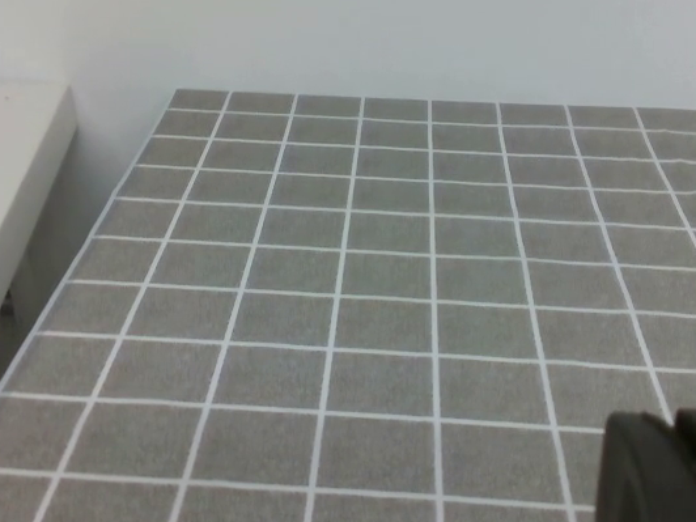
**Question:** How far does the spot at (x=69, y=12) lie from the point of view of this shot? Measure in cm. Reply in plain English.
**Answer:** Along the camera's viewing axis, the spot at (x=69, y=12) is 51.8 centimetres out.

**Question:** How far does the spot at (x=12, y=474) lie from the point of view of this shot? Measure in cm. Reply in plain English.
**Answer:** Along the camera's viewing axis, the spot at (x=12, y=474) is 30.3 centimetres out.

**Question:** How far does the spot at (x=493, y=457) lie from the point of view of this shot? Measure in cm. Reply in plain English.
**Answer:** Along the camera's viewing axis, the spot at (x=493, y=457) is 31.8 centimetres out.

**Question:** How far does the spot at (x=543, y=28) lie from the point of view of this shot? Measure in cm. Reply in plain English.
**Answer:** Along the camera's viewing axis, the spot at (x=543, y=28) is 54.0 centimetres out.

